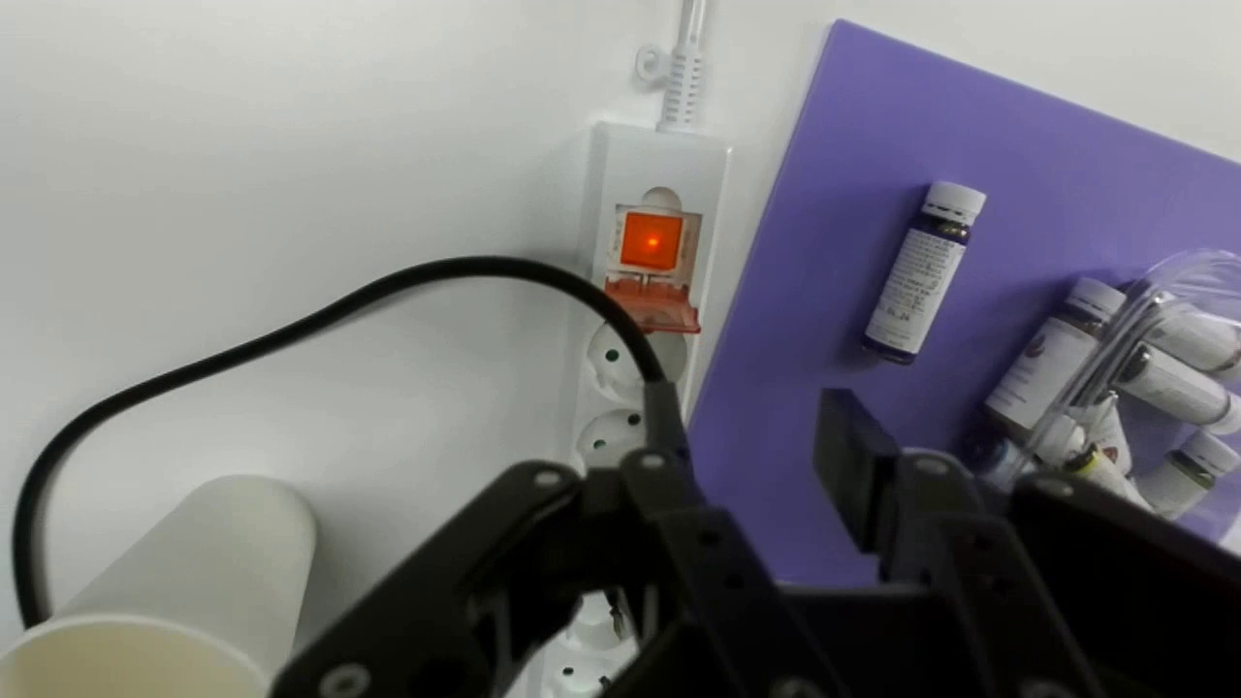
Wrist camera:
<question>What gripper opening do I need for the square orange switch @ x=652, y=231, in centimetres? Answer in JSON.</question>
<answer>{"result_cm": 2.1}</answer>
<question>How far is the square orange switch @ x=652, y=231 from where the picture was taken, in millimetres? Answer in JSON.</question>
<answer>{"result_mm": 268}</answer>
